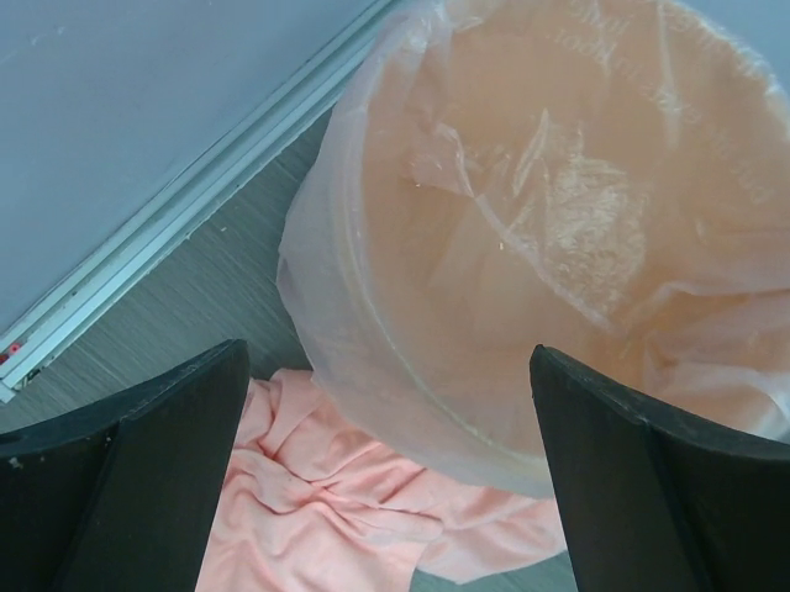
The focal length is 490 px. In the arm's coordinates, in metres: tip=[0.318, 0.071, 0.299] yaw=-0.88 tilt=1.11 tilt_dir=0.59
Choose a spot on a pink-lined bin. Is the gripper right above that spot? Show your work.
Pink-lined bin: at (390, 353)
Where the gripper would land: (324, 385)
Error right in the picture ≈ 0.009 m
Error up in the picture ≈ 0.005 m
Picture right, in the arm's axes = (cos(yaw), sin(yaw)) = (cos(-0.88), sin(-0.88)) = (0.637, -0.771)
Picture up, in the arm's axes = (-sin(yaw), cos(yaw)) = (0.771, 0.637)
Move = error right × picture right + error up × picture up = 0.009 × (0.637, -0.771) + 0.005 × (0.771, 0.637) = (0.010, -0.004) m
Goal = tip + move = (0.318, 0.071) + (0.010, -0.004) = (0.328, 0.067) m
Distance to move = √(0.010² + (-0.004)²) = 0.011 m
Lined up (within 0.02 m)? 0.011 < 0.02, so yes
